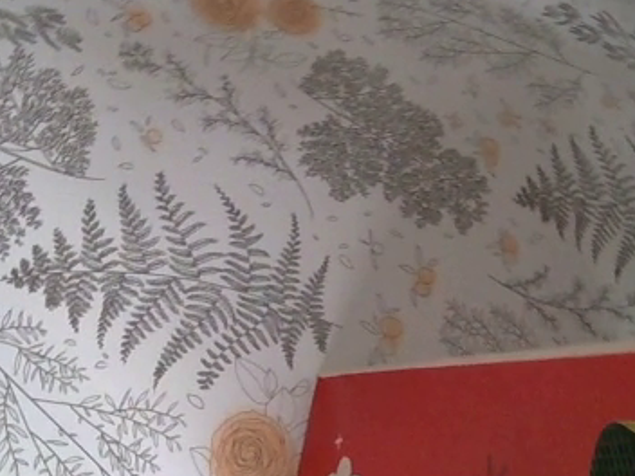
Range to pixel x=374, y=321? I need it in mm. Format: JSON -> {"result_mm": 372}
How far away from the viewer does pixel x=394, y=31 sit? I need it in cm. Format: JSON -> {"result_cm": 42.5}
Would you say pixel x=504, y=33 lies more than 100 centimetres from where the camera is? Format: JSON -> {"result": false}
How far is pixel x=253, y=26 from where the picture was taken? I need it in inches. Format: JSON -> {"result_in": 15.1}
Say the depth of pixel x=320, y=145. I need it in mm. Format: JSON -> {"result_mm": 384}
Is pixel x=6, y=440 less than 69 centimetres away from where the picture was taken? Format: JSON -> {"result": true}
